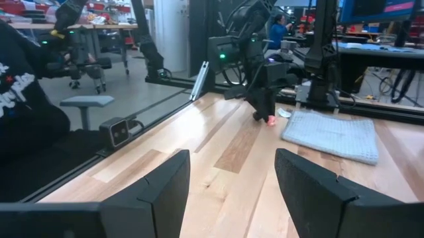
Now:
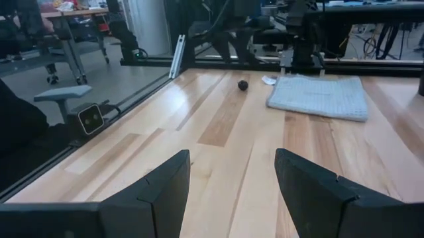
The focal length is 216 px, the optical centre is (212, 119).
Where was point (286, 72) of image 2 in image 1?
[301, 107]
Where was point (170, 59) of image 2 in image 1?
[192, 82]
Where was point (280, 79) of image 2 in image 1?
[295, 113]
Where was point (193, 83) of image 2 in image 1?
[212, 107]
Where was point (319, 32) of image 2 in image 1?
[336, 73]
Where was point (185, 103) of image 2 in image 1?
[204, 126]
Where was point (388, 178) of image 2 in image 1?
hidden
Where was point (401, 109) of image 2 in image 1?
[411, 157]
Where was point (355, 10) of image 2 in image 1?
[372, 54]
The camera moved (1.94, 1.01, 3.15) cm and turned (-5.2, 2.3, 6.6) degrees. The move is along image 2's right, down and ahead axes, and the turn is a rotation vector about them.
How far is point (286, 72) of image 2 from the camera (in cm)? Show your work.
In image 1: (301, 107)
Lens distortion: small
Without the rotation = (301, 107) rotated by (5.2, -2.3, -6.6) degrees = (289, 78)
Shift in y = 78 − 72 = 6 px, too small to triangulate
Depth by eye ≈ 63.0 cm
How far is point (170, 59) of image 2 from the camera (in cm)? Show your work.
In image 1: (192, 82)
Lens distortion: small
Without the rotation = (192, 82) rotated by (5.2, -2.3, -6.6) degrees = (177, 64)
Shift in x = 177 − 170 = 7 px, too small to triangulate
Depth by eye ≈ 77.1 cm
